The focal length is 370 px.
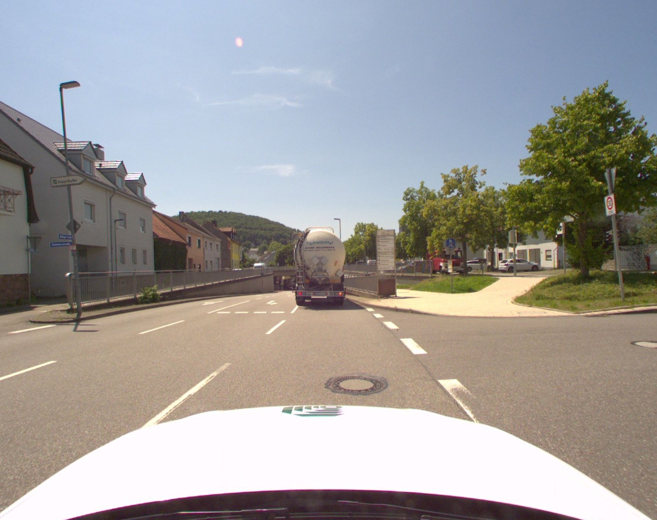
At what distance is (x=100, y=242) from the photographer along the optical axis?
25.1 meters

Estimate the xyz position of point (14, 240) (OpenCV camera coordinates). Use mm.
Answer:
(-15364, -966, 17132)

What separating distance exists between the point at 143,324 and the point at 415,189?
3410 centimetres

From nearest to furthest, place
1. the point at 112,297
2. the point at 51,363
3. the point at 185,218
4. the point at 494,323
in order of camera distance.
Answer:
1. the point at 51,363
2. the point at 494,323
3. the point at 112,297
4. the point at 185,218

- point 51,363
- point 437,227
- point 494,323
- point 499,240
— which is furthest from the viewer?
point 499,240

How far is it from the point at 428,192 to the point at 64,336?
35.1 metres

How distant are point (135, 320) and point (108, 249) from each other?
17.1 m

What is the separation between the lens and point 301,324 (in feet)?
34.9

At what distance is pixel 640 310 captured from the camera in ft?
33.9

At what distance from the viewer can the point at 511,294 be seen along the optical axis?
17.0 m

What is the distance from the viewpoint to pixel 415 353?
21.4ft

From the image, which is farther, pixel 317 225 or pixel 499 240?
pixel 499 240

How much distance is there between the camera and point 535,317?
34.8 feet

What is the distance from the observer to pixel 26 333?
9.46 meters

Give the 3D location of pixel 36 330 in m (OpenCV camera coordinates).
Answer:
(-8.34, 1.98, 9.96)

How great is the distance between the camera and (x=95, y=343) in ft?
25.9

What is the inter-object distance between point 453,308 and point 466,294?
5265 mm

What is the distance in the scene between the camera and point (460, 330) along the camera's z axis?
28.9ft

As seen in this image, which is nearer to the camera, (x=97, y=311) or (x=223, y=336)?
(x=223, y=336)

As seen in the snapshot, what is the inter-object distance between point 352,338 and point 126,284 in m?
13.9

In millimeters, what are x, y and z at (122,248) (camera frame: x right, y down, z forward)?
(-16473, -895, 28365)

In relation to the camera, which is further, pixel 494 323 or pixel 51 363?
pixel 494 323

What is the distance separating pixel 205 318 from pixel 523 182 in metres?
15.6
